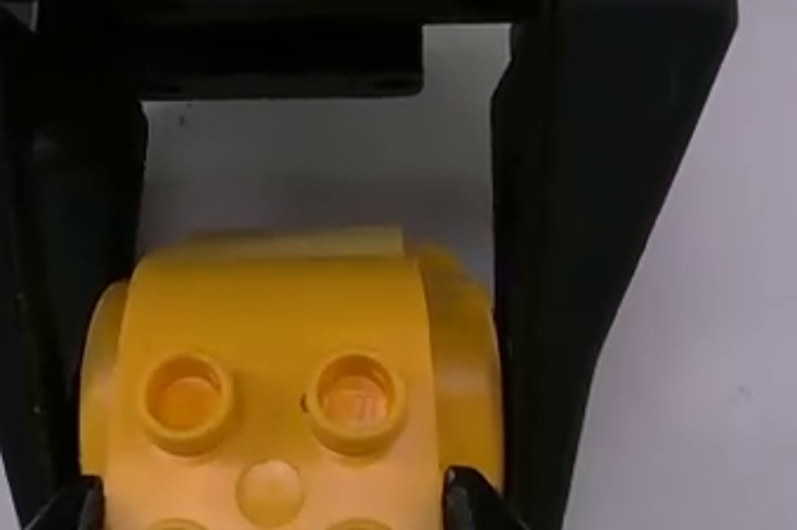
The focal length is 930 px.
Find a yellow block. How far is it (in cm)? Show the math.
Position in the image: (286, 389)
Edges: (104, 486), (439, 486)
Size in pixels = 439 - 104 = 335 px
True size ≈ 3.2 cm
Distance from the camera = focal length · true size / size in pixels = 930 · 3.2 / 335 = 8.9 cm
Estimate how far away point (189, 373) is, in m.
0.092
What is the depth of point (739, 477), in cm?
13.6
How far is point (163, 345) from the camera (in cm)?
9.5
